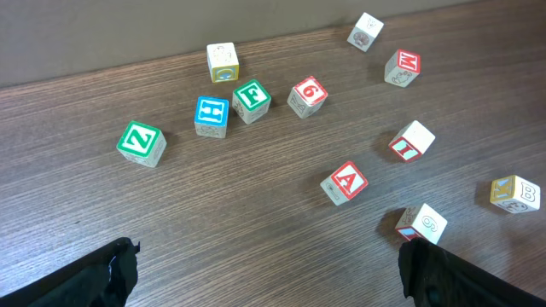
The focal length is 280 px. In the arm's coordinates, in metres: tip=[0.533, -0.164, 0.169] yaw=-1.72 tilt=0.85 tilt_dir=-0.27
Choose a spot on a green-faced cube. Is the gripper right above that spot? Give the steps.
Green-faced cube: pixel (251, 101)
Where the gripper would land: (244, 260)
Offset right in the image ≈ -0.003 m
Offset up in the image ≈ 0.151 m
Image right, in the arm's axes = (cos(yaw), sin(yaw)) = (cos(-1.72), sin(-1.72)) = (-0.149, -0.989)
Image up, in the arm's axes = (-sin(yaw), cos(yaw)) = (0.989, -0.149)
Move = offset right × image right + offset up × image up = -0.003 × (-0.149, -0.989) + 0.151 × (0.989, -0.149) = (0.150, -0.020) m
New position = tip + move = (0.533, -0.164) + (0.150, -0.020) = (0.683, -0.184) m
Distance to move = √(0.150² + (-0.020)²) = 0.151 m
Lined up (within 0.02 m)? 0.151 ≥ 0.02, so no
